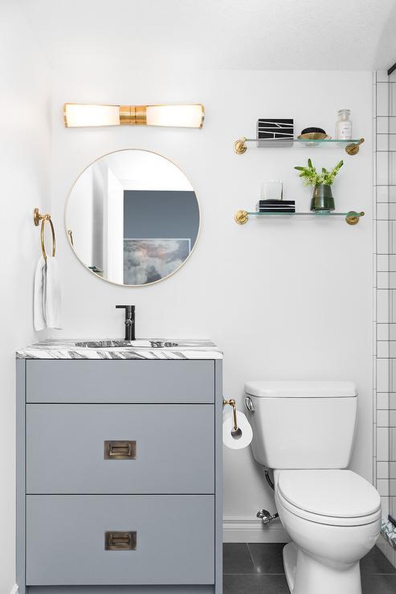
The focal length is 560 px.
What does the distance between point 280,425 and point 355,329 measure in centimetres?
65

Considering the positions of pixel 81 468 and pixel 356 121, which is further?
pixel 356 121

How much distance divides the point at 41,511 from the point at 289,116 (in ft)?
6.82

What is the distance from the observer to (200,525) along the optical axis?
2.12m

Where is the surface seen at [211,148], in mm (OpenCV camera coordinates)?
(65, -721, 2707)

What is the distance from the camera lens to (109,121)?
2650 mm

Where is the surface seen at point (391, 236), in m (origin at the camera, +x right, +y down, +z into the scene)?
(0.92, -0.29, 2.66)

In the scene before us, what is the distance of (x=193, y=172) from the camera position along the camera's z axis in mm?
2709

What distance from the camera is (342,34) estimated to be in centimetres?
235

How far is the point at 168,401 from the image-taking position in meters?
2.13

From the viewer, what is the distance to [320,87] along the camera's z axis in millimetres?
2729

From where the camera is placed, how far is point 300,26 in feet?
7.46

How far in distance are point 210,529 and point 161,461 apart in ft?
1.05

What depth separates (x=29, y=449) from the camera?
2092 mm

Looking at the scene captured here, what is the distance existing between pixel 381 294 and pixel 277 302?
0.50 meters

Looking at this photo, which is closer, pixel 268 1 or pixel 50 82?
pixel 268 1

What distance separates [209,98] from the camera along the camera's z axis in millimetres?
2705

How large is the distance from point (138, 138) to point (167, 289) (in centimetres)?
74

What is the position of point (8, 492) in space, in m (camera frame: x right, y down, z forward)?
(-0.68, 0.70, 1.99)

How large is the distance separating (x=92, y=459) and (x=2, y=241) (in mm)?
867

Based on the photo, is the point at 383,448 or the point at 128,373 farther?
the point at 383,448
